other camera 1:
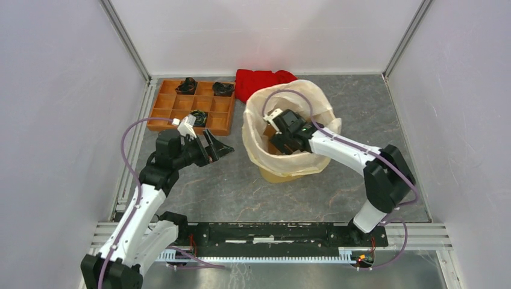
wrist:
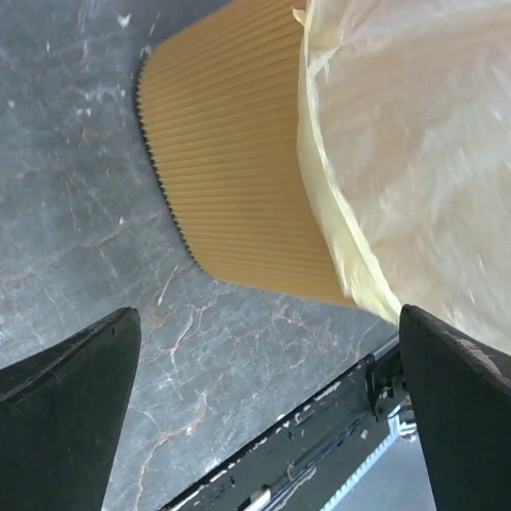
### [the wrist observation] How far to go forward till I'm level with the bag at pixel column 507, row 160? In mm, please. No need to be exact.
~65 mm

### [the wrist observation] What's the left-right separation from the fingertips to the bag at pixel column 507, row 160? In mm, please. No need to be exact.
Right: 96 mm

